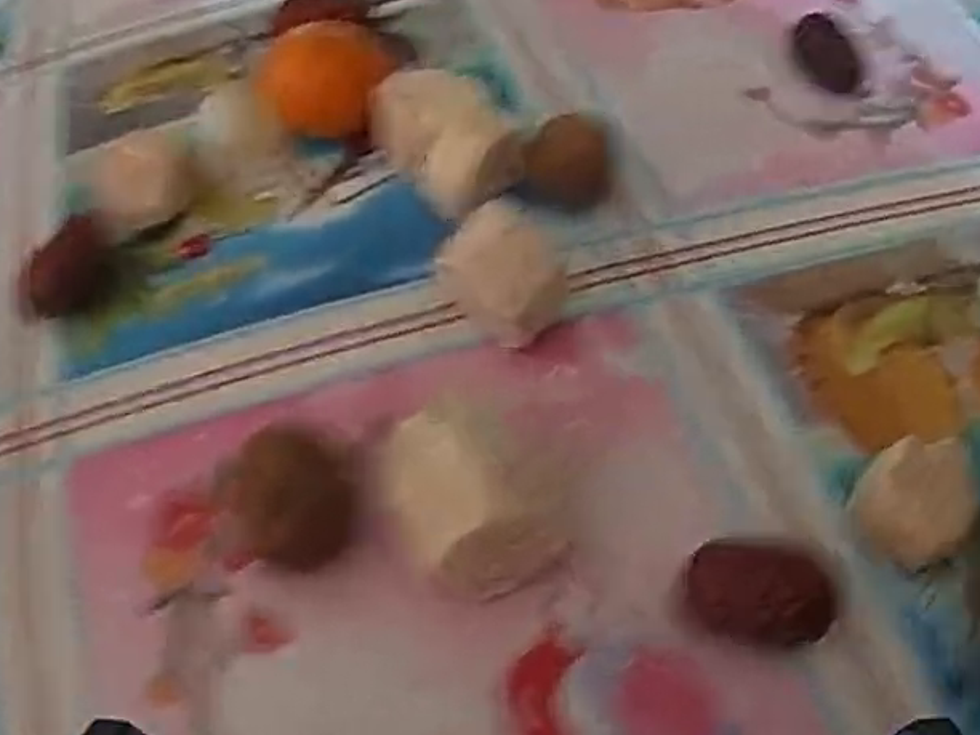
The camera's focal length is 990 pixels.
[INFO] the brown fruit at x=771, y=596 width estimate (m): 0.02
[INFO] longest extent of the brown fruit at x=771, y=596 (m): 0.03
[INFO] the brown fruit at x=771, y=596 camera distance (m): 0.16
